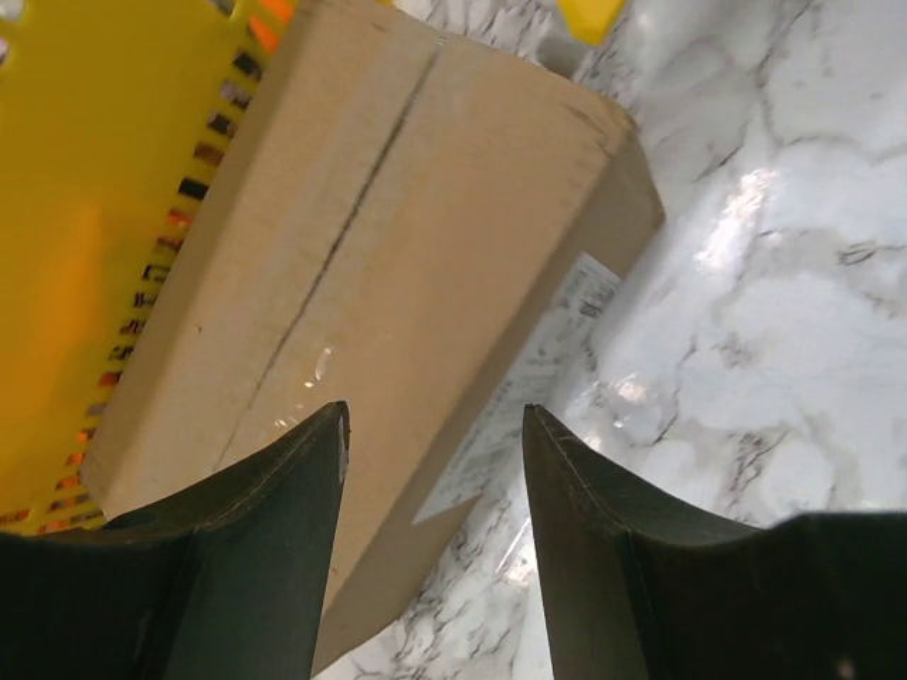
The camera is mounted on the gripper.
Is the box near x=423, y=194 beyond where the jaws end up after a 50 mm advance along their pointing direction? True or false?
True
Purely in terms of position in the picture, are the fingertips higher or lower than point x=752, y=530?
Higher
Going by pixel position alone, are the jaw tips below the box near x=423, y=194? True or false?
True
